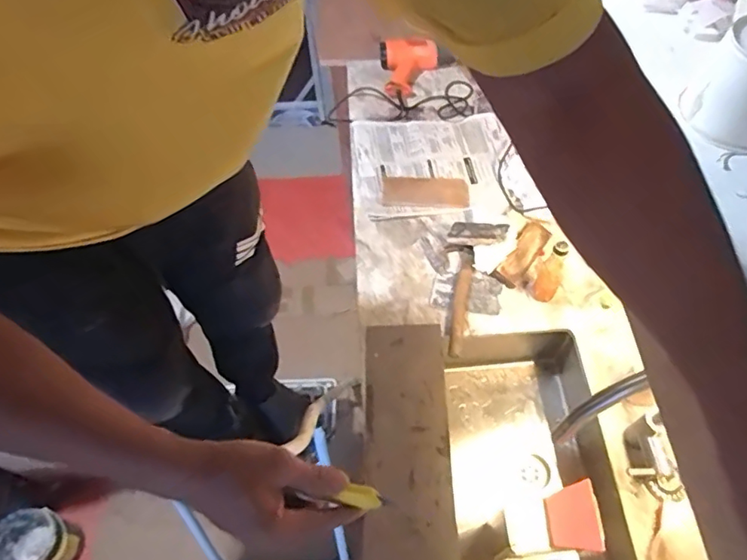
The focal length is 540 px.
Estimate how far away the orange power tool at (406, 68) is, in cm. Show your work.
Edge pixels: (407, 38), (407, 97)
Real span parallel to the image plane ≈ 16.7 cm
Span in pixels = 97 − 38 = 59 px
Distance from the camera = focal length × real span / span in pixels = 540 × 16.7 / 59 = 152.8 cm
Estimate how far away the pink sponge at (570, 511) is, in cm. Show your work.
Edge pixels: (584, 478), (584, 551)
Real span parallel to the image plane ≈ 12.4 cm
Span in pixels = 551 − 478 = 73 px
Distance from the camera = focal length × real span / span in pixels = 540 × 12.4 / 73 = 91.7 cm
